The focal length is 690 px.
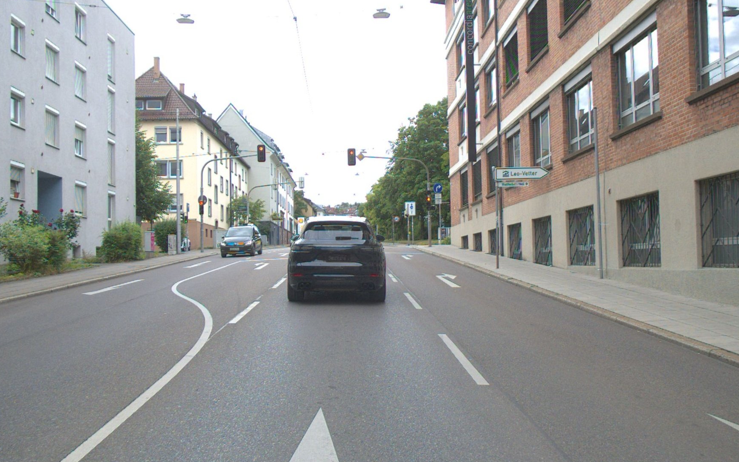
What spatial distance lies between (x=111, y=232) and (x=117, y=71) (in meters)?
11.6

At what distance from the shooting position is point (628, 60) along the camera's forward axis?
56.5 ft

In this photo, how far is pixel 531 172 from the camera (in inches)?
891

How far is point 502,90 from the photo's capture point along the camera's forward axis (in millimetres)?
29240

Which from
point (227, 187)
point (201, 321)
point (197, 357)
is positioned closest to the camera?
point (197, 357)

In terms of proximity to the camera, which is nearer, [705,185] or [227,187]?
[705,185]

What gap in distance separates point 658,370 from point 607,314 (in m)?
4.51

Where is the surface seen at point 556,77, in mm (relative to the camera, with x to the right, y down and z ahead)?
(5908, -4634, 21763)

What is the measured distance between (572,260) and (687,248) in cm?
724

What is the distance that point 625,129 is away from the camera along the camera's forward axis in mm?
16383

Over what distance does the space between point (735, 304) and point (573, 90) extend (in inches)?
399

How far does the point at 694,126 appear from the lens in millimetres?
13349

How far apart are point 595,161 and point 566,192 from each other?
243 cm

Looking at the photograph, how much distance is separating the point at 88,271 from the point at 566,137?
17817mm

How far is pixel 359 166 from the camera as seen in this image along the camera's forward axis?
4390 cm

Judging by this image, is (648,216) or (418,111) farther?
(418,111)

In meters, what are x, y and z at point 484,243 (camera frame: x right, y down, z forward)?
(5.65, 0.57, 33.86)

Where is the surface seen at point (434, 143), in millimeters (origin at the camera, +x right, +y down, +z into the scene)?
(6192, -7955, 65525)

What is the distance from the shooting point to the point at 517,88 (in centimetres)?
2680

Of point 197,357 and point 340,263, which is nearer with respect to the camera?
point 197,357

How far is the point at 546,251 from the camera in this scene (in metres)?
24.3

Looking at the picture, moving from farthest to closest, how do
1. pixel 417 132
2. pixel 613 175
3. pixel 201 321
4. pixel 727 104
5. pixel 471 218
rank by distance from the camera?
1. pixel 417 132
2. pixel 471 218
3. pixel 613 175
4. pixel 727 104
5. pixel 201 321

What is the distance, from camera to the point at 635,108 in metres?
16.4
